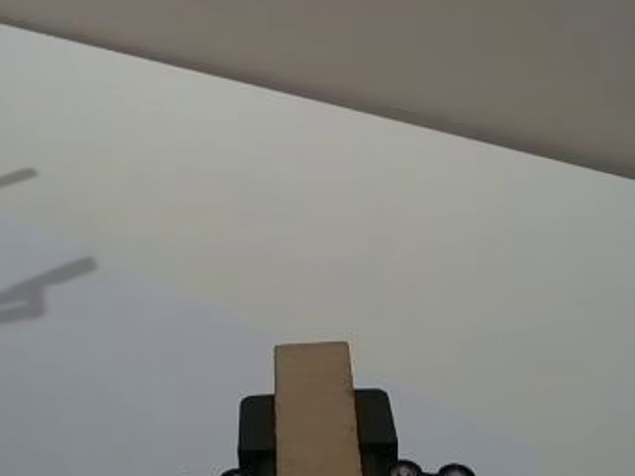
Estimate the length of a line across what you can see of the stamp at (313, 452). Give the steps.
True size ≈ 1.7 cm
Edge pixels: (277, 454), (359, 451)
Size in pixels = √((359 - 277)² + (454 - 451)²) = 82 px
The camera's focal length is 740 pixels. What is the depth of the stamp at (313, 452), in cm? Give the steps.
Depth = focal length · true size / size in pixels = 740 · 1.7 / 82 = 15.3 cm
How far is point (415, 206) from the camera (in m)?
0.362
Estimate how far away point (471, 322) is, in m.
0.304
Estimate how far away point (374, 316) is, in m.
0.307
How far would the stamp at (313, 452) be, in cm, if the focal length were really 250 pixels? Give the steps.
Depth = focal length · true size / size in pixels = 250 · 1.7 / 82 = 5.2 cm
